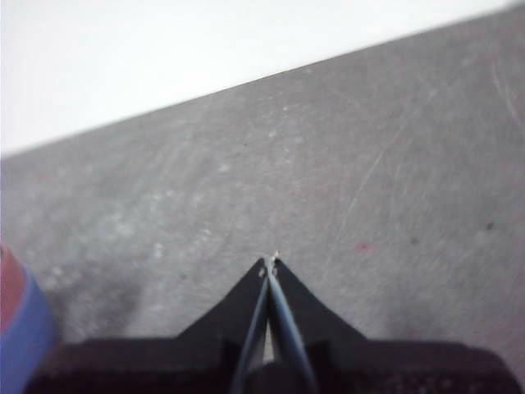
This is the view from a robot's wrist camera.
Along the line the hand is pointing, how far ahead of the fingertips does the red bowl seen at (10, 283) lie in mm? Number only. 90
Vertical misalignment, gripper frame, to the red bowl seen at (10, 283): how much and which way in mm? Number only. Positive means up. -68
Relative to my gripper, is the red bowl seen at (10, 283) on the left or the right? left
